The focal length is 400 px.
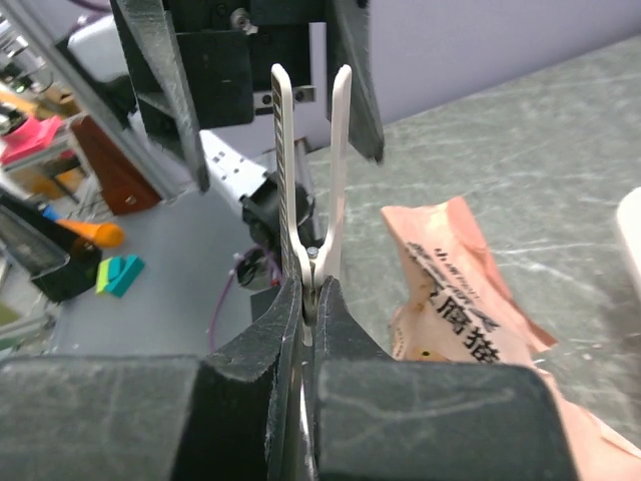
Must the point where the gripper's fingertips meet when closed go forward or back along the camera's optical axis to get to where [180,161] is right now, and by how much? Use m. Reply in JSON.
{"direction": "forward", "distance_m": 0.035}

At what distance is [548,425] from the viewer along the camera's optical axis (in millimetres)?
31

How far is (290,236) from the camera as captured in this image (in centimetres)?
14.4

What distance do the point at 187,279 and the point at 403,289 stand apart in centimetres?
36.2

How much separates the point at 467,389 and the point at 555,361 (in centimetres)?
47.3

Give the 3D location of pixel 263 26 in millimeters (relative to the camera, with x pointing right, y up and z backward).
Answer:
(-35, 115, -213)

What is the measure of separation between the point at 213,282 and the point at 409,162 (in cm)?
38.8

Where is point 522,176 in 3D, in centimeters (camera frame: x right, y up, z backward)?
(29.5, 9.3, -59.3)

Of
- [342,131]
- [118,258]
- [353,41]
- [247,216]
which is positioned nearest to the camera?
[342,131]

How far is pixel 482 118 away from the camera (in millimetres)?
701

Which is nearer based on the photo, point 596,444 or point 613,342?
point 596,444

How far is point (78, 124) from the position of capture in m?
0.701

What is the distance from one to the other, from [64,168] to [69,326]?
3.366ft

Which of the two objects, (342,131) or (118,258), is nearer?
(342,131)

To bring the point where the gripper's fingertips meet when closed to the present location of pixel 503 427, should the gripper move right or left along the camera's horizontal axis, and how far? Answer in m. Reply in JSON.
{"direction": "right", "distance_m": 0.019}

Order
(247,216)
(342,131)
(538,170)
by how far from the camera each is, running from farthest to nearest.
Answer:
(538,170) → (247,216) → (342,131)

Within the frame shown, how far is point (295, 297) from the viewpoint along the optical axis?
0.120 m

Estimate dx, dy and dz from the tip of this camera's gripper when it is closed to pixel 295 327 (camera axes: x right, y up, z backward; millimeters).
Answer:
(-3, -3, 52)

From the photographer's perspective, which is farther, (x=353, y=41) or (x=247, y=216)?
(x=247, y=216)

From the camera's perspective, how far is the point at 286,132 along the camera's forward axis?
123mm

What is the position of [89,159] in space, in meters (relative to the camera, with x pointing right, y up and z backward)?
(-0.455, 0.150, -0.744)

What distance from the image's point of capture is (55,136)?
3.825ft

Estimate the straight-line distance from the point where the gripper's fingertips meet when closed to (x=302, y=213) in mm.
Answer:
371

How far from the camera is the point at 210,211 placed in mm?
757

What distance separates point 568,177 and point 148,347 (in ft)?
2.212

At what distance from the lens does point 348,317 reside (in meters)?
0.103

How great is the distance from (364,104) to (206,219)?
620mm
